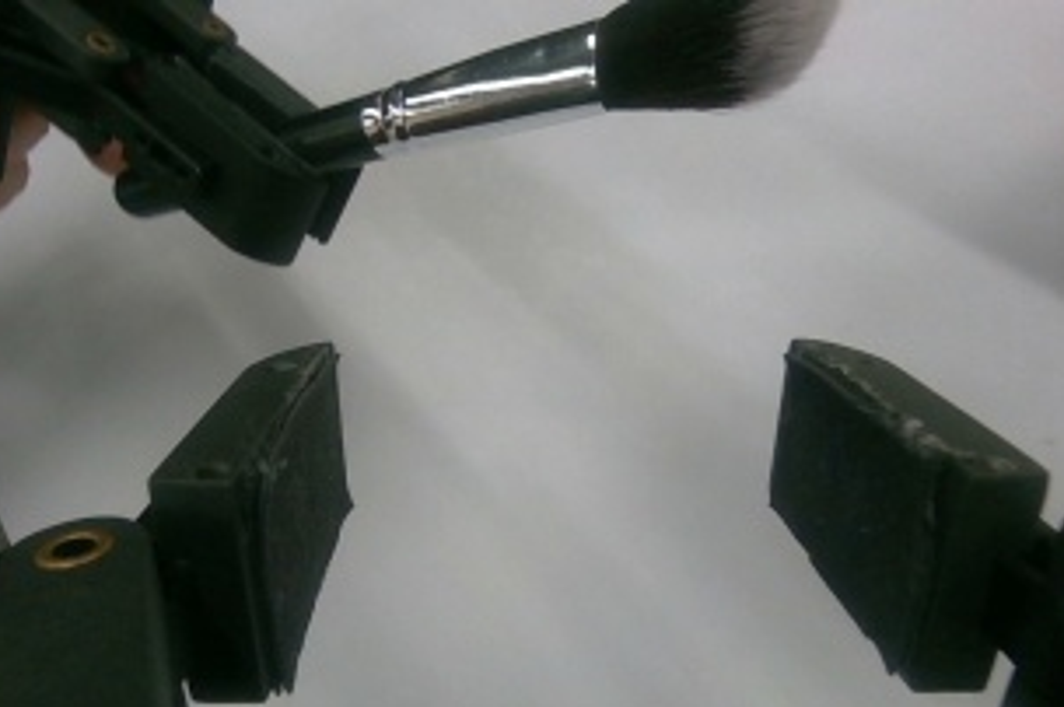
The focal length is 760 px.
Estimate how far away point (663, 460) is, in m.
0.21
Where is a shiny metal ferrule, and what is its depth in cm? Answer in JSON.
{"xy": [516, 89], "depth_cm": 12.7}
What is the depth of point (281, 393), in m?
0.09
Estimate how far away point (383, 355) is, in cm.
24.9
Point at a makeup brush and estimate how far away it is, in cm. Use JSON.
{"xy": [673, 54], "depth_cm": 11.4}
